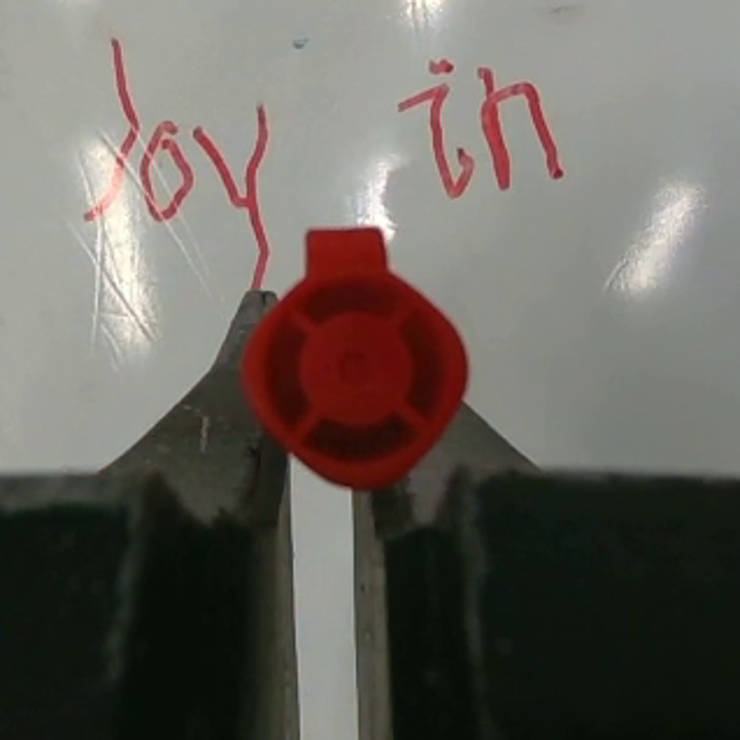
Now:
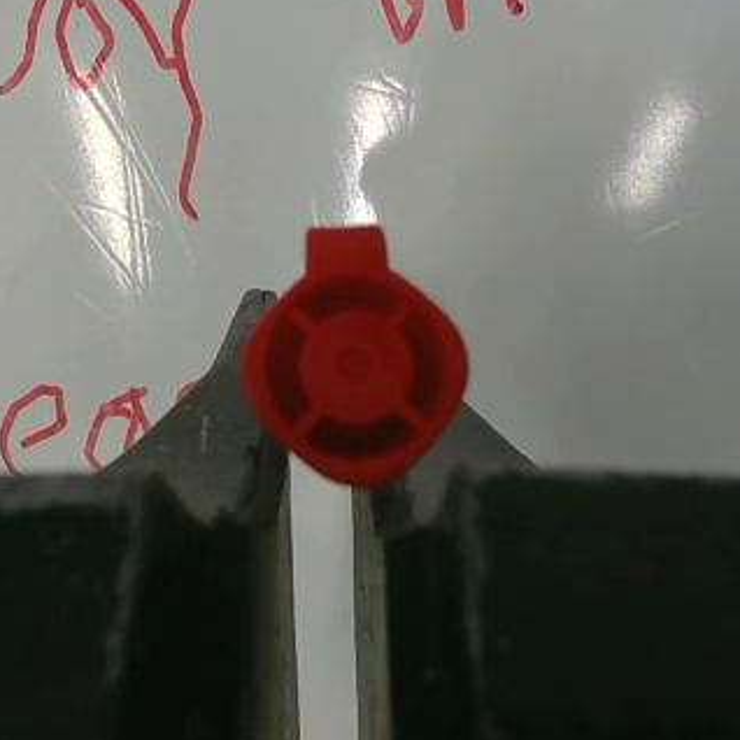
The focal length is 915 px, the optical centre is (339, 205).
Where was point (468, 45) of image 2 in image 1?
[512, 202]
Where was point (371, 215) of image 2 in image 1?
hidden
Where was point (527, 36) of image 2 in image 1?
[563, 195]
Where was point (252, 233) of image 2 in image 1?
hidden
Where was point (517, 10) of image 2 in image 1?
[557, 175]
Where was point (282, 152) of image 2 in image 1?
hidden
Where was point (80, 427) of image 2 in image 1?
hidden
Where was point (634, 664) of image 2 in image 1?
on the gripper
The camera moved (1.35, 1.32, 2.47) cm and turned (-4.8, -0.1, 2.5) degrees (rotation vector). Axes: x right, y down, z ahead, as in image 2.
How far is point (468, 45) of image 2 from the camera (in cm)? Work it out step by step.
Match in image 1: (512, 202)
Lens distortion: small
Without the rotation = (512, 202) rotated by (4.8, 0.1, -2.5) degrees = (512, 118)
Parallax in y = 118 − 45 = 73 px
Pixels from centre = 118 − 205 = -87 px
Depth = (focal length × move down − pixels from centre × move ahead) / parallax = (915 × 1.32 − (-87) × 2.47) / 73 = (1207.8 − (-214.89)) / 73 = 1422.69 / 73 = 19.5 cm
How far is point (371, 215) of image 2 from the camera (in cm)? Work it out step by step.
Match in image 1: hidden, so can't triangulate
Depth by eye ≈ 20.5 cm
